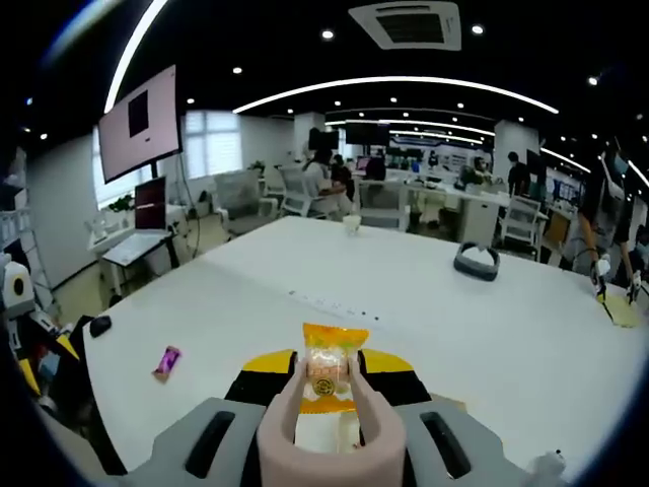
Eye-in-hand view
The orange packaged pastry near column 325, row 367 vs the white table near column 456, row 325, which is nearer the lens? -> orange packaged pastry
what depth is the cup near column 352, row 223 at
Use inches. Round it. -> 35
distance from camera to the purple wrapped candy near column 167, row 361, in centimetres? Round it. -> 30
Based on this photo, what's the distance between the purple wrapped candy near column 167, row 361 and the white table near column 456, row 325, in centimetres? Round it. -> 63
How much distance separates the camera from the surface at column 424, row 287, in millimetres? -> 560
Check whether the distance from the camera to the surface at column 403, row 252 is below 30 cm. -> No.
